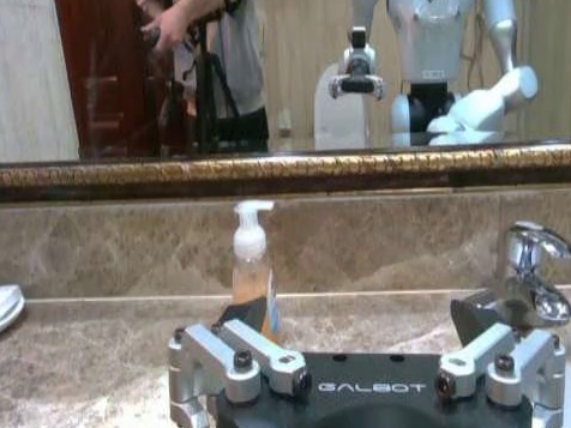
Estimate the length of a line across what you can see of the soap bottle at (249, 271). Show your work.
True size ~ 4.7 cm
Edge pixels: (233, 272), (271, 270)
Size in the image = sqrt((271 - 233)**2 + (272 - 270)**2) = 38 px
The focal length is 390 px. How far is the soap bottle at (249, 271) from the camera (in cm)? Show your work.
Distance from the camera = focal length * true size / size in the image = 390 * 4.7 / 38 = 48.2 cm
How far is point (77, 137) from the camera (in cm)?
112.6
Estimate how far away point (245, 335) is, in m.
0.14
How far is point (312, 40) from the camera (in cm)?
268.4
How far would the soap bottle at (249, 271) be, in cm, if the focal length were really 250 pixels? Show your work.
Distance from the camera = focal length * true size / size in the image = 250 * 4.7 / 38 = 30.9 cm
